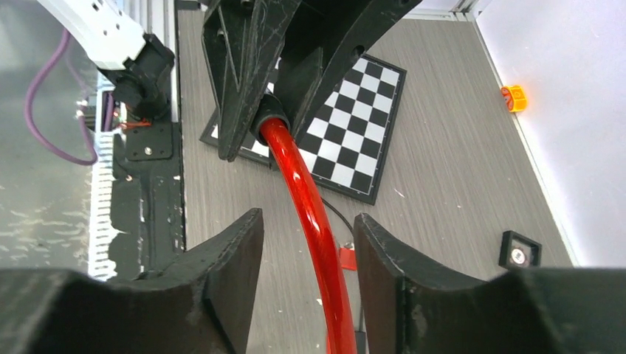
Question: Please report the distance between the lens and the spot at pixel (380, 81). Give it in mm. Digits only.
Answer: 649

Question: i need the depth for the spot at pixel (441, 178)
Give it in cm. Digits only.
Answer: 62.2

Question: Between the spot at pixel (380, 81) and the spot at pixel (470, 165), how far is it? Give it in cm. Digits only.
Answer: 25.1

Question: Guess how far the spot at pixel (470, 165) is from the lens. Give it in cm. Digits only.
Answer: 64.8

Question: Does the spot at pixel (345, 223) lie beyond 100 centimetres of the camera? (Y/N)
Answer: N

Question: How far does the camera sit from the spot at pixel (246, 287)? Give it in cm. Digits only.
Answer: 11.4

